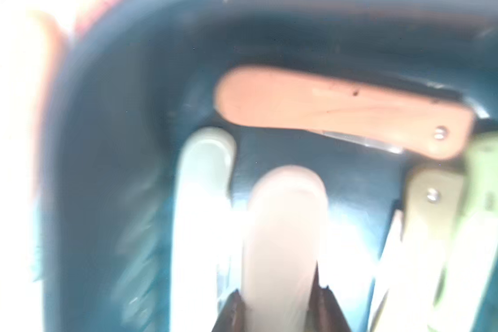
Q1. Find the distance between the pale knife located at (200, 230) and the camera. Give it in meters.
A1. Depth: 0.139 m.

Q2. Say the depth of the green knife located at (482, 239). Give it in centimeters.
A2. The depth is 12.3 cm.

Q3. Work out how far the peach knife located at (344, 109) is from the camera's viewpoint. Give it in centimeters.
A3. Depth: 12.1 cm.

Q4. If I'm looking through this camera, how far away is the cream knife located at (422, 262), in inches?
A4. I'd estimate 5.2 in.

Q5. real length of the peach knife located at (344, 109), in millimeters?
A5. Approximately 102 mm.

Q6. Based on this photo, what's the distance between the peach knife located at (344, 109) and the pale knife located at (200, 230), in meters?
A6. Roughly 0.082 m.

